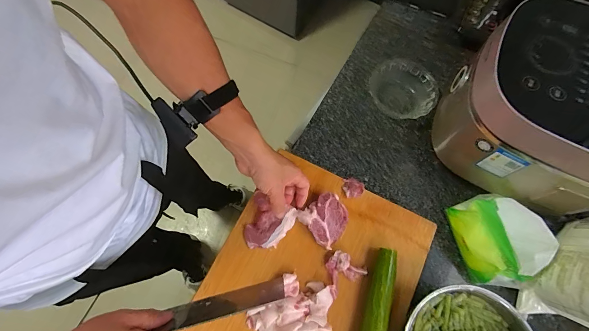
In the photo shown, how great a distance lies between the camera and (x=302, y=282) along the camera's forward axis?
0.488m

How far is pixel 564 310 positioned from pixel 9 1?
2.310 feet

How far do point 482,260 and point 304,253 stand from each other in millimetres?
288

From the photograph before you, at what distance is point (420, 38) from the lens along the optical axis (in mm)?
690

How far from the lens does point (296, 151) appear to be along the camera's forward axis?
1.943 ft

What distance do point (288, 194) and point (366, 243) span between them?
0.159 m

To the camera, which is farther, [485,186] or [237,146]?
[485,186]

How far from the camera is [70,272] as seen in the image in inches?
13.08

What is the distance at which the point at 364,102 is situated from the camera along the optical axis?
2.045 ft

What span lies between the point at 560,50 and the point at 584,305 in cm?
35.0

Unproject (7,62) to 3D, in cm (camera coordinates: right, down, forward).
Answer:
(-18.4, -6.6, 19.2)

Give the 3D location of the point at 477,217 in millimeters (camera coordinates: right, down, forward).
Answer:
(301, 86, 493)

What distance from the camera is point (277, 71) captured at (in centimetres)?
160.4

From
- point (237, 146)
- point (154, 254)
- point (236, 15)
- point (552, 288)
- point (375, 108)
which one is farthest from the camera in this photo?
point (236, 15)

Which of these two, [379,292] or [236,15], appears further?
[236,15]

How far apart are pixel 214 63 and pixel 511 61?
0.392 metres

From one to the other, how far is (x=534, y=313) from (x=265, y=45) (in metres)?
1.513

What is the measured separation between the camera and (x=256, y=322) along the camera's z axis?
0.460 metres

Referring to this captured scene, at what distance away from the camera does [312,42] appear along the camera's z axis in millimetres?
1647

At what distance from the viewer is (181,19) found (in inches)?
12.82

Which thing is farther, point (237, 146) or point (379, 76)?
point (379, 76)

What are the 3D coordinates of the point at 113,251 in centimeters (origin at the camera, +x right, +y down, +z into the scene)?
(-25.7, 12.2, 42.7)

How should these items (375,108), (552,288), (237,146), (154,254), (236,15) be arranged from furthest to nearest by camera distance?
(236,15) → (154,254) → (375,108) → (552,288) → (237,146)
